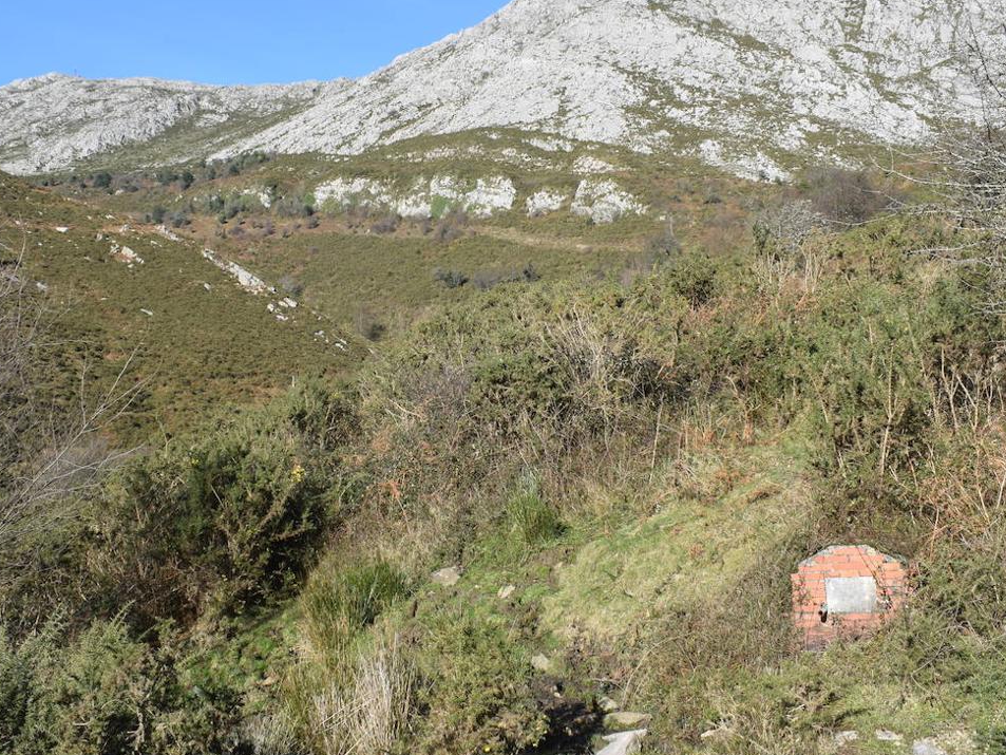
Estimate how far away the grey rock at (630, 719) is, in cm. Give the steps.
Edges: (603, 718), (650, 719)
Real span ≈ 24.6 cm
Span in the image = √((650 − 603)² + (719 − 718)²) = 47 px
Focal length ≈ 800 px
Depth = focal length × real span / span in the image = 800 × 24.6 / 47 = 418.7 cm
